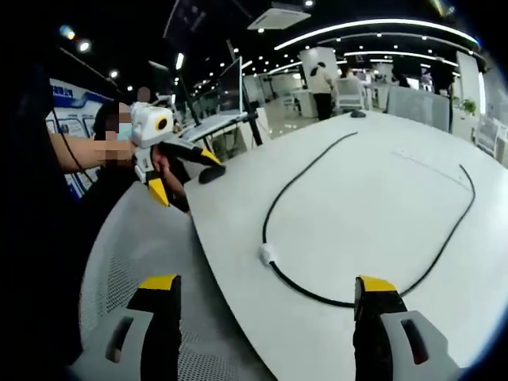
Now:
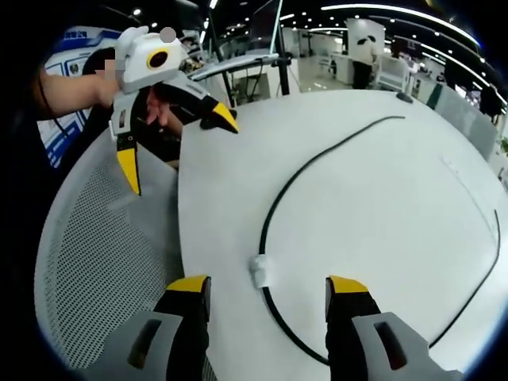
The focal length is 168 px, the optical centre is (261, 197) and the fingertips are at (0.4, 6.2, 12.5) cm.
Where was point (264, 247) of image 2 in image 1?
[265, 238]
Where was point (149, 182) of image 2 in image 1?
[169, 227]
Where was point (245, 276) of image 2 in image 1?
[257, 260]
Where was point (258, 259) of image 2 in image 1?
[263, 246]
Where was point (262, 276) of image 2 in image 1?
[268, 255]
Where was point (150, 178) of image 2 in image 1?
[169, 224]
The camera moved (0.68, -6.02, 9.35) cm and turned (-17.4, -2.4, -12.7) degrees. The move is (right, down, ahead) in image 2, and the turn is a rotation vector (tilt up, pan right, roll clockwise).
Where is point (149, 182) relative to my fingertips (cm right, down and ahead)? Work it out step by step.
Match in image 1: (169, 227)
Lens distortion: too large to triangulate
Estimated depth ≈ 23.6 cm
Right of the camera ≈ -18.8 cm
Down from the camera ≈ -2.6 cm
From the fingertips = (right, down, depth) - fingertips = (-18.8, -2.6, 23.6) - (0.4, 6.2, 12.5) = (-19.2, -8.8, 11.1) cm
Would the fingertips close on that exact spot? no
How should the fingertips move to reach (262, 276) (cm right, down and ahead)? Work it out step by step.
Match in image 1: (268, 255)
Lens distortion: small
With the camera's turn undone = (268, 255) rotated by (17.4, 2.4, 12.7) degrees = (268, 203)
Shift in y = 203 - 276 = -73 px
Pixels from centre = 203 - 197 = 6 px
Depth = (focal length × move down - pixels from centre × move ahead) / shift = (168 × (-6.02) - 6 × 9.35) / (-73) = (-1011.36 - 56.1) / (-73) = -1067.46 / (-73) = 14.6 cm
Right of the camera ≈ 0.1 cm
Down from the camera ≈ 7.4 cm
From the fingertips = (right, down, depth) - fingertips = (0.1, 7.4, 14.6) - (0.4, 6.2, 12.5) = (-0.3, 1.2, 2.1) cm
Would the fingertips close on that exact spot? no
